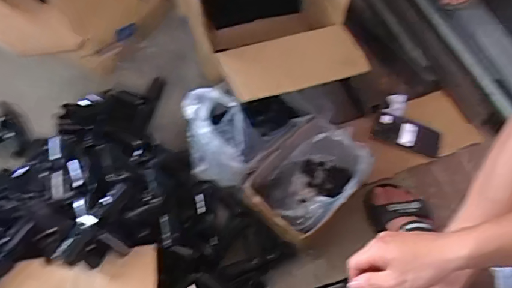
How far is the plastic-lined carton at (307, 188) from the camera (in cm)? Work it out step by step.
Edge pixels: (347, 131), (263, 219)
Real span ≈ 22.6 cm
Span in pixels = sqrt((347 - 263)^2 + (219 - 131)^2) = 122 px
Focal length ≈ 410 px
Distance from the camera = focal length * real span / span in pixels = 410 * 22.6 / 122 = 76.0 cm
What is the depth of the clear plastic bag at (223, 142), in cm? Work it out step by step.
Edge pixels: (222, 87), (222, 186)
Real span ≈ 18.6 cm
Span in pixels = 186 - 87 = 99 px
Distance from the camera = focal length * real span / span in pixels = 410 * 18.6 / 99 = 77.0 cm
